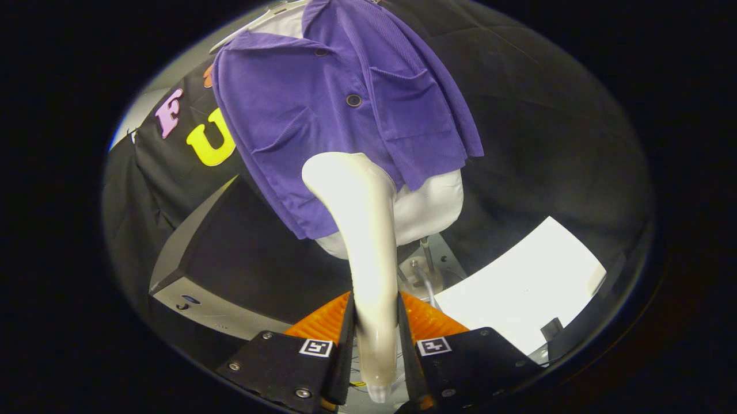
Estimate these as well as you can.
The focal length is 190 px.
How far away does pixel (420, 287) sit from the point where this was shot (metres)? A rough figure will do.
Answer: 0.91 metres
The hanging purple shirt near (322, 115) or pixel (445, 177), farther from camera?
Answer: pixel (445, 177)
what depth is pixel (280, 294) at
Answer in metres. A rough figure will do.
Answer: 0.35 metres
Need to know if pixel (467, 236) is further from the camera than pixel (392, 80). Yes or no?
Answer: yes
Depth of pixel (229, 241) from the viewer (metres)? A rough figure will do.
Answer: 0.27 metres
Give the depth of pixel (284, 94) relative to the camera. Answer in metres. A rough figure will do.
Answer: 0.21 metres
